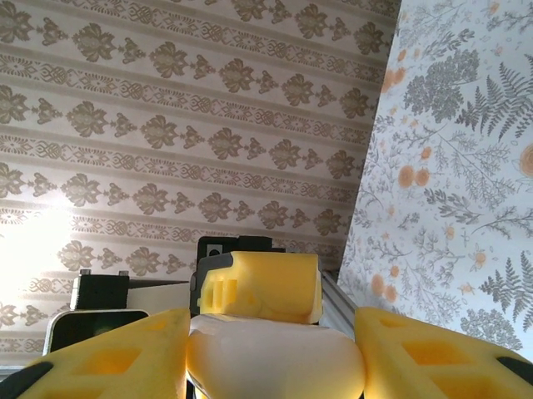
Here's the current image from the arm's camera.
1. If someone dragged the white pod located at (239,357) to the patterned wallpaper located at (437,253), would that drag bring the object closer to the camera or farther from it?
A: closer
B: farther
B
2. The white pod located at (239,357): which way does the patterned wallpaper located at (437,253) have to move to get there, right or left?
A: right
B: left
B
